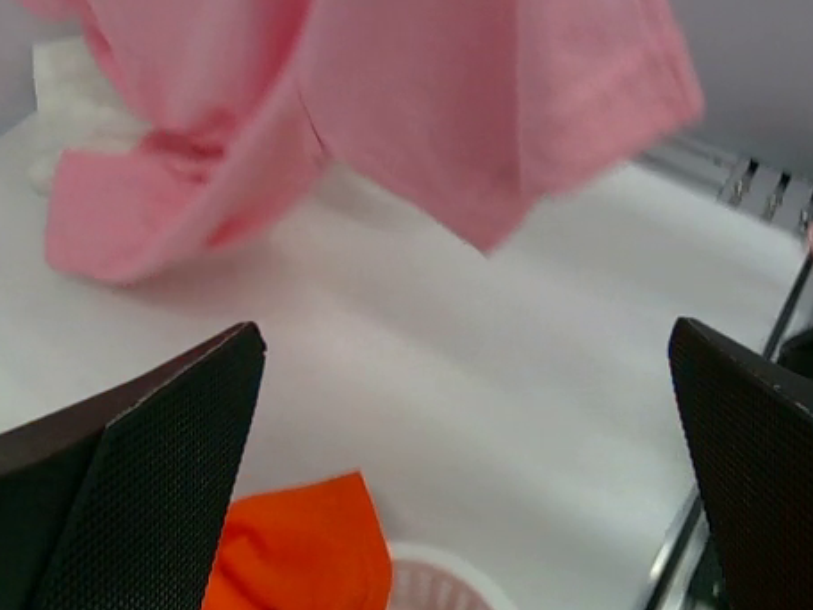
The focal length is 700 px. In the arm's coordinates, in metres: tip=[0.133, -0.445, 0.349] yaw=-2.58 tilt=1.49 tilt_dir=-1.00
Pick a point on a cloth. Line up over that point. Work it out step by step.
Cloth: pixel (296, 596)
Going straight down, the gripper lands at: (490, 571)
Gap right in the image ≈ -0.098 m
Gap up in the image ≈ -0.013 m
Image right, in the arm's axes = (cos(yaw), sin(yaw)) = (cos(-2.58), sin(-2.58)) = (-0.846, -0.533)
Image up, in the arm's axes = (-sin(yaw), cos(yaw)) = (0.533, -0.846)
Move = gap right × image right + gap up × image up = -0.098 × (-0.846, -0.533) + (-0.013) × (0.533, -0.846) = (0.076, 0.063) m
Target = tip + move = (0.133, -0.445) + (0.076, 0.063) = (0.209, -0.382) m
Distance to move = √(0.076² + 0.063²) = 0.099 m
Already lined up (within 0.02 m)? 0.099 ≥ 0.02, so no
